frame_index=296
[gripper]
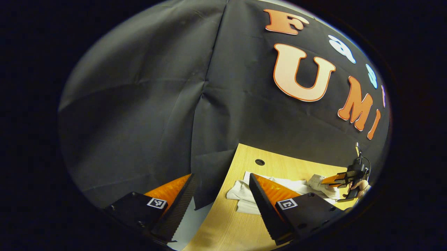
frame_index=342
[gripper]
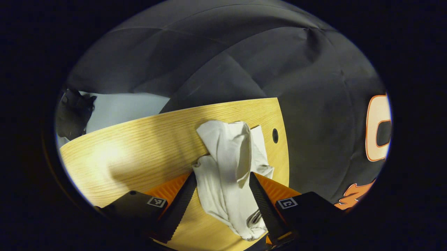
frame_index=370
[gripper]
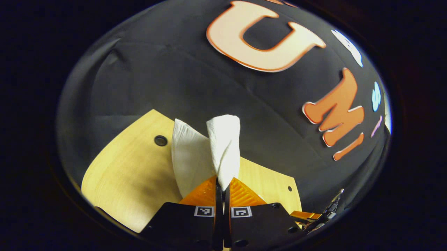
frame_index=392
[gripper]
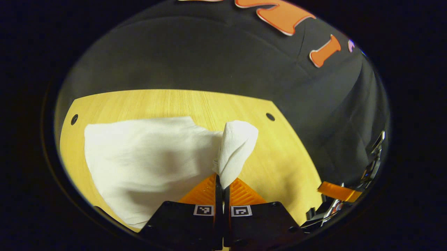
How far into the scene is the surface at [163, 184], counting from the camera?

roughly 6.4in

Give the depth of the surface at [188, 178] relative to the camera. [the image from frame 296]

roughly 4.9in

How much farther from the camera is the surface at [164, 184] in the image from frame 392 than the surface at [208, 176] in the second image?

0.9in

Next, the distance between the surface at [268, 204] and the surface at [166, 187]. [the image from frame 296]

roughly 4.1in

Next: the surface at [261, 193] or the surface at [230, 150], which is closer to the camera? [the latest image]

the surface at [230, 150]

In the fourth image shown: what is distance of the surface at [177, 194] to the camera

roughly 6.1in

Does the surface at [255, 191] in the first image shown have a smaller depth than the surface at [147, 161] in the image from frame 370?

yes

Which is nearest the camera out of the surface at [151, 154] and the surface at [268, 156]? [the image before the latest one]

the surface at [151, 154]

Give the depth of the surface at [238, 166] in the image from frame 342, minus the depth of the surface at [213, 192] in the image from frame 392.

2.7in

